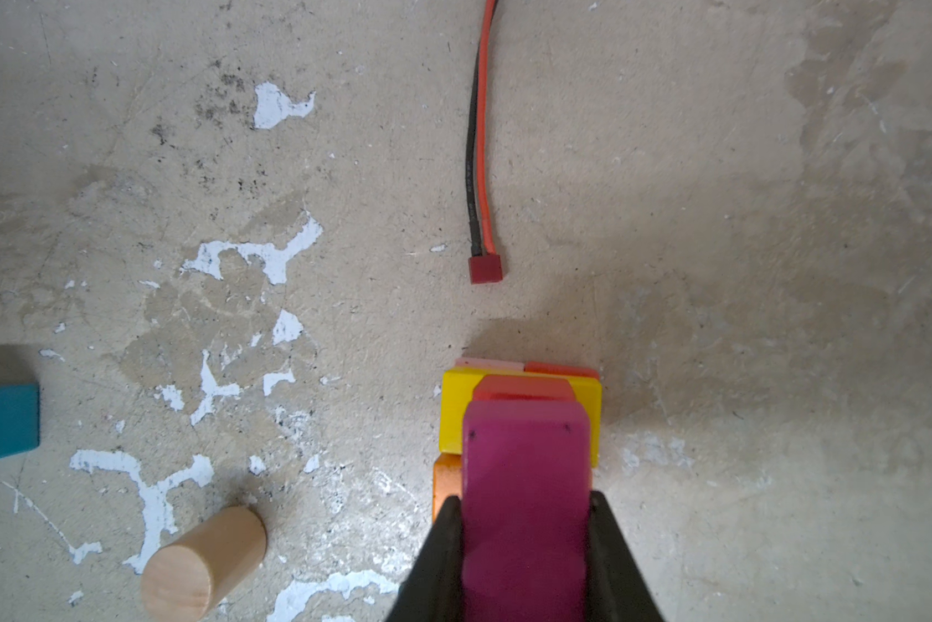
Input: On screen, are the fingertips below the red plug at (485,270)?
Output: Yes.
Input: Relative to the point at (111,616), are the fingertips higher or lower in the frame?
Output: In the frame, the fingertips appear higher than the point at (111,616).
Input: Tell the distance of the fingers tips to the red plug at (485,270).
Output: Around 93 mm to the red plug at (485,270).
